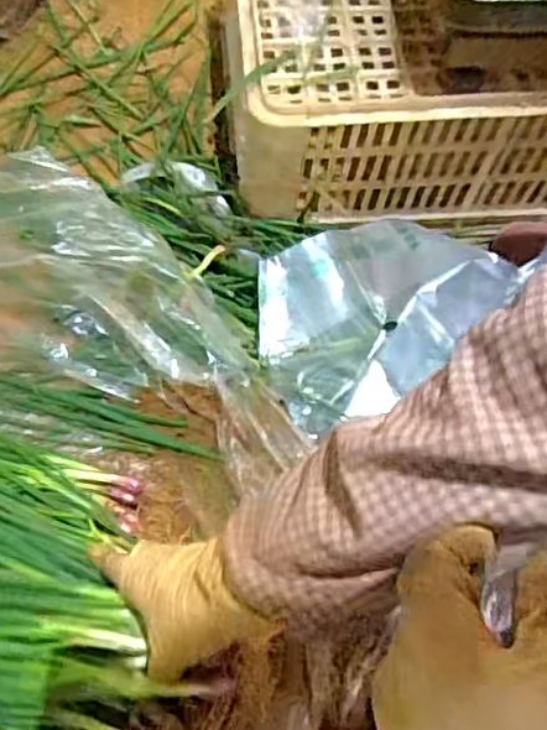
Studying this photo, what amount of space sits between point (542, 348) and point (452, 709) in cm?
13.8

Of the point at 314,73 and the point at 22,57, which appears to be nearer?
the point at 314,73

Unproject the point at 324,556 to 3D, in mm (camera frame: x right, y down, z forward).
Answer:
(21, 91, 337)

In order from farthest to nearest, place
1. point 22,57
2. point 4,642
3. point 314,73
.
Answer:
point 22,57, point 314,73, point 4,642

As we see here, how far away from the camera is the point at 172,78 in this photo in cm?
91.8

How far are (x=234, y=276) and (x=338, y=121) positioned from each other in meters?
0.182

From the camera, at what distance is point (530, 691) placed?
19.2cm

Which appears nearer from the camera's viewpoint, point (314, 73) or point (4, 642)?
point (4, 642)

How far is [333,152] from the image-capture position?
28.61 inches

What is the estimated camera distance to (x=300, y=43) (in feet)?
2.363

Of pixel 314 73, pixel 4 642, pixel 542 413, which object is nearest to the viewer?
pixel 542 413

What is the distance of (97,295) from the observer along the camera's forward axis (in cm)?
66.6

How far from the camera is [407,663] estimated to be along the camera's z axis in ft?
0.669

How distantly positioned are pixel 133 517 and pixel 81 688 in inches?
8.48

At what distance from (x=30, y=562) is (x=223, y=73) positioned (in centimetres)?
71.9

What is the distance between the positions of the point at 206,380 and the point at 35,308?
0.202 m

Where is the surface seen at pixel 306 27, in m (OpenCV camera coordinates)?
(0.024, -0.335, 0.732)

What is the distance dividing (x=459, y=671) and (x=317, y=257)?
0.559 meters

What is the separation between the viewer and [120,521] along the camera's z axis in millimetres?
629

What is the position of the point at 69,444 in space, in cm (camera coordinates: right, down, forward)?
(-21.1, 8.2, 68.5)

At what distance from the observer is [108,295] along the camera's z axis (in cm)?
66.4

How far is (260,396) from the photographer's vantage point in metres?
0.676

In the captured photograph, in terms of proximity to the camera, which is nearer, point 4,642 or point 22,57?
point 4,642
